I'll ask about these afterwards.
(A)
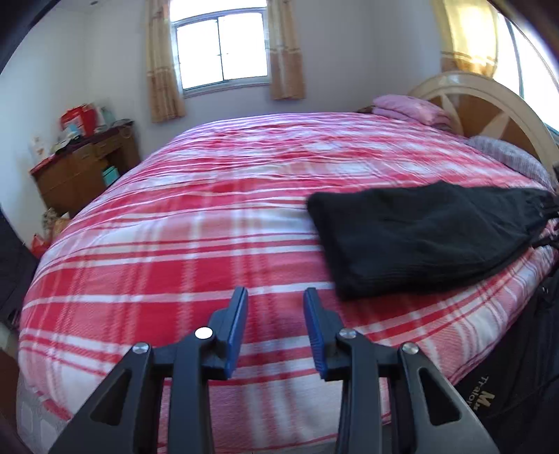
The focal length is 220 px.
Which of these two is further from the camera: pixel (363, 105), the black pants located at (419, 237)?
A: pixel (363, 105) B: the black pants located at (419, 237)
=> A: pixel (363, 105)
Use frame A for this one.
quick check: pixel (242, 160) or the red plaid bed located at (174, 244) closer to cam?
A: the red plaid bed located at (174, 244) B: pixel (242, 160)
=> A: the red plaid bed located at (174, 244)
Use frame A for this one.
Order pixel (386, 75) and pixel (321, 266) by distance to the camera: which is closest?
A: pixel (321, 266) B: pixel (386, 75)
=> A: pixel (321, 266)
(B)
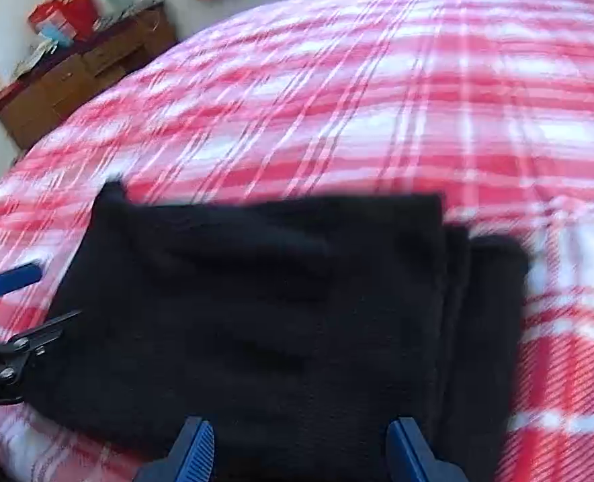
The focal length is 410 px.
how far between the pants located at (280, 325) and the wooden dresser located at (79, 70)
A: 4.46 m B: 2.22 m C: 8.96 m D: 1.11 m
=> B: 2.22 m
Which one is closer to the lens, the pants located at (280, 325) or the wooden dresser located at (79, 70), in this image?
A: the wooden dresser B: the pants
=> B: the pants
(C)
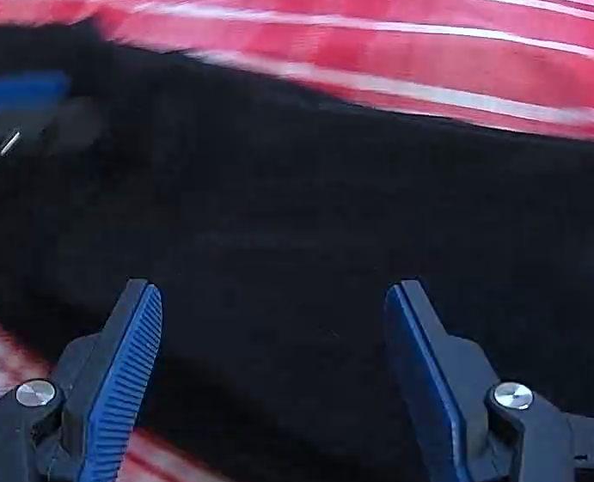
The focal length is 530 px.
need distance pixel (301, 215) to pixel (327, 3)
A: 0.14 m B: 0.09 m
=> A: 0.14 m
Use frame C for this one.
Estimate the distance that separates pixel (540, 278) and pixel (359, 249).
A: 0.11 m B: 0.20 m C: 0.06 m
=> C: 0.06 m
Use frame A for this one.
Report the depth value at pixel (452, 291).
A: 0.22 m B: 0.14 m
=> B: 0.14 m
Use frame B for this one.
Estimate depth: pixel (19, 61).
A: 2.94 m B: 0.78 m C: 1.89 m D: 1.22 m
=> C: 1.89 m
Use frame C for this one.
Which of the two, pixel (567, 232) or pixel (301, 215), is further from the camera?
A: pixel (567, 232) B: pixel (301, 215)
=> B: pixel (301, 215)
